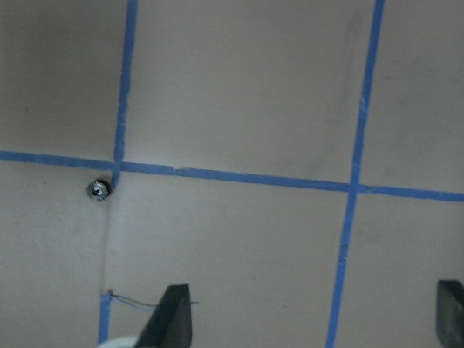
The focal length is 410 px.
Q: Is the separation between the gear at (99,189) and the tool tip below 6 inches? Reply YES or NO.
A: NO.
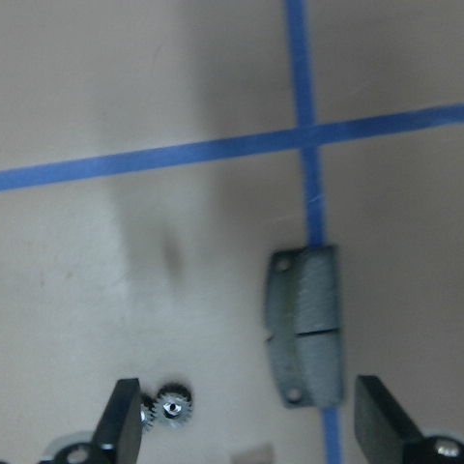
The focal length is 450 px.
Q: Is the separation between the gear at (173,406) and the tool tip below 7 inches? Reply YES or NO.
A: YES.
